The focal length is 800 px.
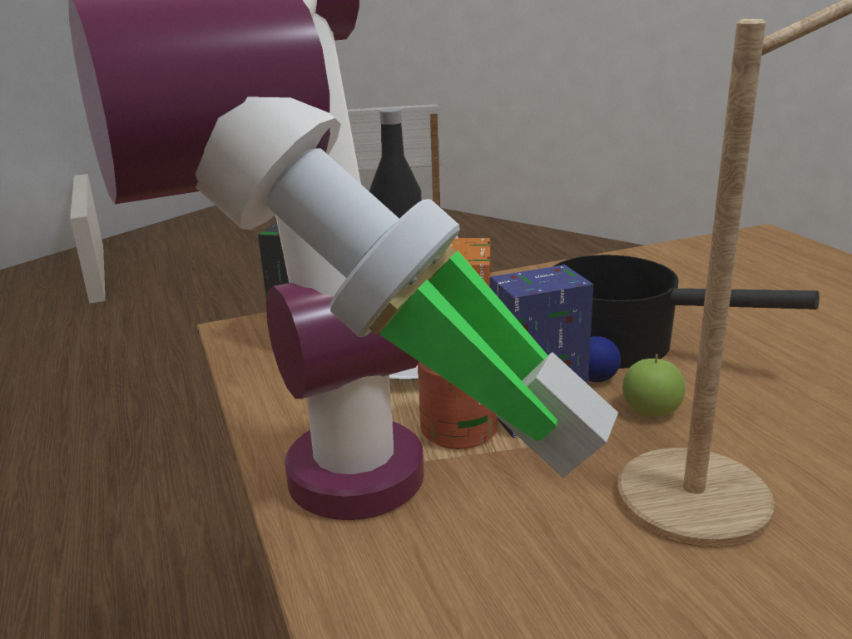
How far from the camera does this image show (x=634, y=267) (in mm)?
1125

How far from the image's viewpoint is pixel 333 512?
0.76 meters

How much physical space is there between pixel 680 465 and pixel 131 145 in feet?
2.02

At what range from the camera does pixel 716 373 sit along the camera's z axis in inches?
27.81

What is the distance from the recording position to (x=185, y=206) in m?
4.75

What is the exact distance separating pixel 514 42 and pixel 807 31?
3615 millimetres

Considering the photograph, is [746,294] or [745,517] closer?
[745,517]

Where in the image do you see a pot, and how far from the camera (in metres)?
(655,314), 1.001 metres

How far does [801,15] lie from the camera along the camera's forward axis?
3182 mm

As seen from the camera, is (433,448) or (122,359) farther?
(122,359)

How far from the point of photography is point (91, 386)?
281.4 cm

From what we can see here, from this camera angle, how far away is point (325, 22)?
697mm

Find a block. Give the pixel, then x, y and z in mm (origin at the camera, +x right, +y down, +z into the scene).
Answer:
(572, 414), at (78, 51, 425)

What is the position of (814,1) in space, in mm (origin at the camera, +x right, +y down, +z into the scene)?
(1531, -1253, 3136)

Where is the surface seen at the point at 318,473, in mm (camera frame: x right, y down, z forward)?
(-105, 150, 775)

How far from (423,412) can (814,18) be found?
0.52 m

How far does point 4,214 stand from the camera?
3.93 meters

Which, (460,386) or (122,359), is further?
(122,359)

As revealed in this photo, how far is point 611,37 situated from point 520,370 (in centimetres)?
358.6
